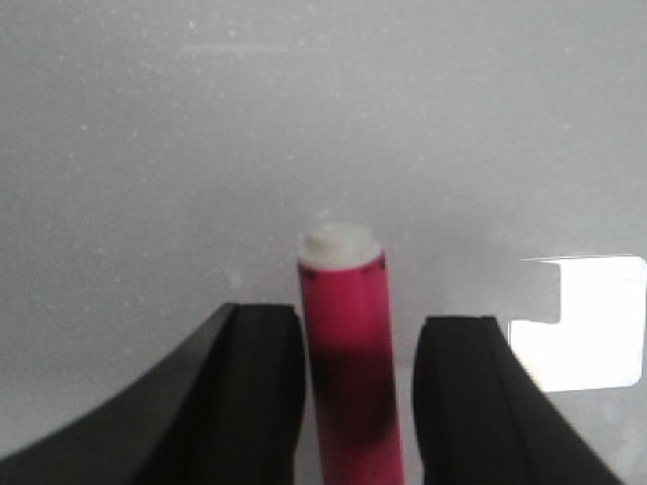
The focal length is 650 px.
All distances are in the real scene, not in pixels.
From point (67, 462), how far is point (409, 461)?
8.3cm

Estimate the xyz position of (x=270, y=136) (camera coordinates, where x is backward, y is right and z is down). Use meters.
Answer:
(-0.120, -0.010, -0.019)

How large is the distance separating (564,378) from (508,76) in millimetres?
62

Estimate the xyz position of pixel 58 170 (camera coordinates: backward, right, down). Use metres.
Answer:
(-0.120, -0.047, -0.013)

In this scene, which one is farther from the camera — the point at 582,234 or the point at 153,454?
the point at 582,234

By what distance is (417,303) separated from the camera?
128 millimetres

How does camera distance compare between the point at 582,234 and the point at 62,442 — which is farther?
the point at 582,234

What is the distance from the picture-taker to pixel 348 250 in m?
0.105

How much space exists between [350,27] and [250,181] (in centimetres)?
3.3

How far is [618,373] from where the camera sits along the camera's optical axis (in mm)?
132

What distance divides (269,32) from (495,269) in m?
0.061

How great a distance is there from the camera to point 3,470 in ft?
0.235

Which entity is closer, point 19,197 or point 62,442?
point 62,442

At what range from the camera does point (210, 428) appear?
0.287 ft

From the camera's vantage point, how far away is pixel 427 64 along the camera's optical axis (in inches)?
4.63

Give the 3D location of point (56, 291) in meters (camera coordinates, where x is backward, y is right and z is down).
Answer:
(-0.125, -0.049, 0.009)

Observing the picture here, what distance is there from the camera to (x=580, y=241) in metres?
0.126

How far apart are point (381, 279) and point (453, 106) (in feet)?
0.120

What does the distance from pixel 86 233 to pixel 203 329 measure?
3.3 cm

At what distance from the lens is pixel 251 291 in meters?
0.126

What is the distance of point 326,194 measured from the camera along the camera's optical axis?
12.2cm
